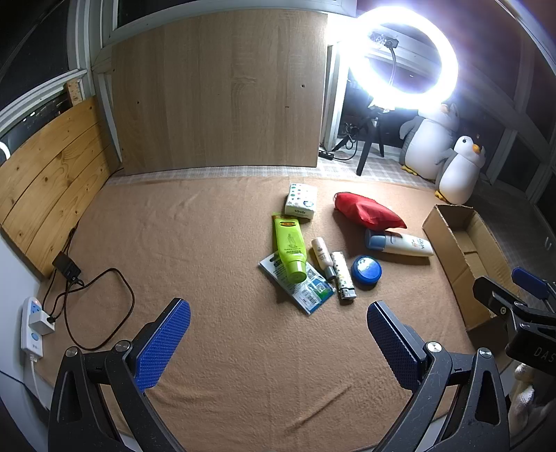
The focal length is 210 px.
**What's the as-the-crow-flies distance from the surface at (250, 196) to the packet seen at (299, 285) (centimetres)? Number only.**
22.1

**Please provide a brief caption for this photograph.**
Robot arms over a table of assorted items

**Checking: how far is the surface at (235, 200) from my camera right now (centimetres)? Number only.**
42.3

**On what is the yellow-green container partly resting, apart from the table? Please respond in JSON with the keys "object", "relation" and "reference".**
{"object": "yellow-green container", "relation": "on", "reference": "blue and white flat packet"}

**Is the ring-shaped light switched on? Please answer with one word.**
Yes

**In this picture, how far from the camera is the surface at (250, 196) (centimetres)? Number only.**
43.1

